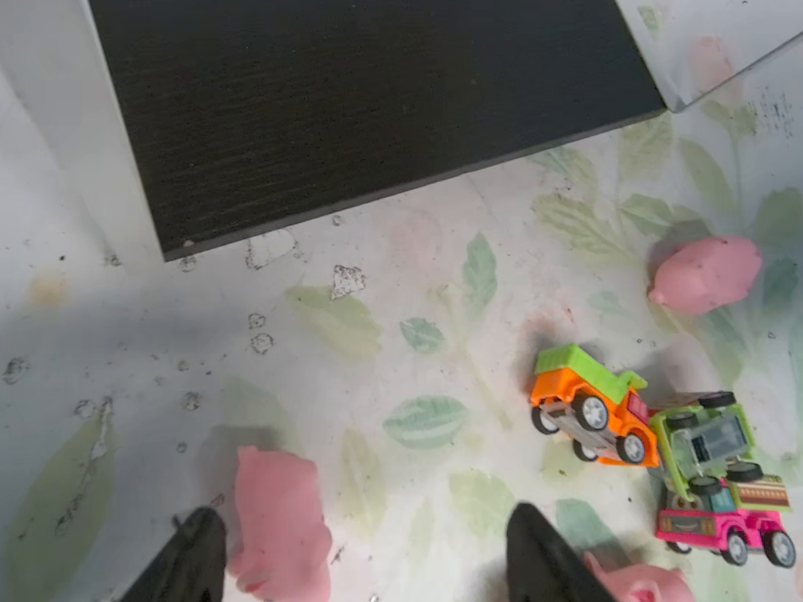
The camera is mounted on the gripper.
**Question:** Scanning the photo from the right edge inward, does the cut-off pig located at column 650, row 597 show up earlier than the gripper-side pig located at column 279, row 524?
**Answer:** yes

**Question:** If a visual-servo error is the cut-off pig located at column 650, row 597's pixel position minus the gripper-side pig located at column 279, row 524's, does the x part of that error point right or left?
**Answer:** right

